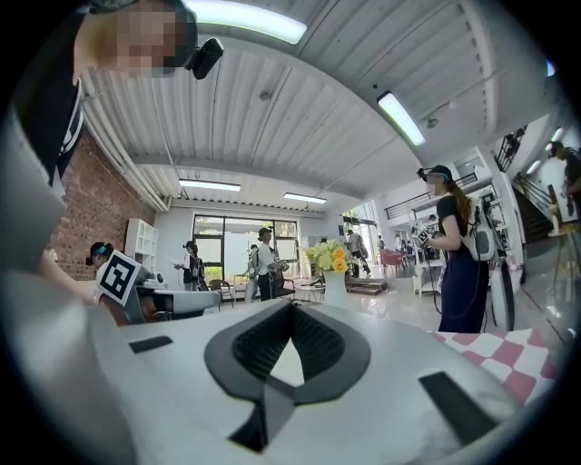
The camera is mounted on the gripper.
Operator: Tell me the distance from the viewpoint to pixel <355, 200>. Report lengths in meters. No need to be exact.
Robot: 4.27
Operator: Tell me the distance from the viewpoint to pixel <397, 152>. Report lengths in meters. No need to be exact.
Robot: 2.15
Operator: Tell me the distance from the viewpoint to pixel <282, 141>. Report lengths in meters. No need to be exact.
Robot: 2.05
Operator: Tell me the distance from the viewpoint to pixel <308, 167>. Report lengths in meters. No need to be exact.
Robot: 2.80
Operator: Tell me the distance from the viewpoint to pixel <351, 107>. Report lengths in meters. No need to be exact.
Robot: 1.43
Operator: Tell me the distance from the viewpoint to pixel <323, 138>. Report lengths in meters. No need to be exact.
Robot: 2.02
